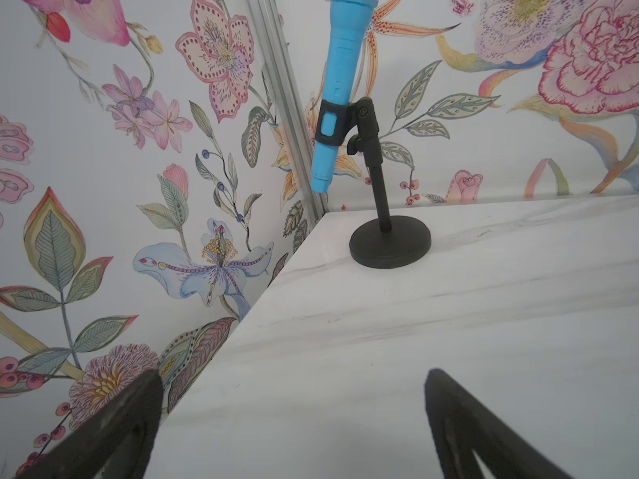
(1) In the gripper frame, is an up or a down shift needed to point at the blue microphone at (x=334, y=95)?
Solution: Move the gripper up.
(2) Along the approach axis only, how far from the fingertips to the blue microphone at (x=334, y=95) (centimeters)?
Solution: About 27.7 cm, forward only.
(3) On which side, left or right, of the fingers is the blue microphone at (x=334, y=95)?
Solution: That's right.
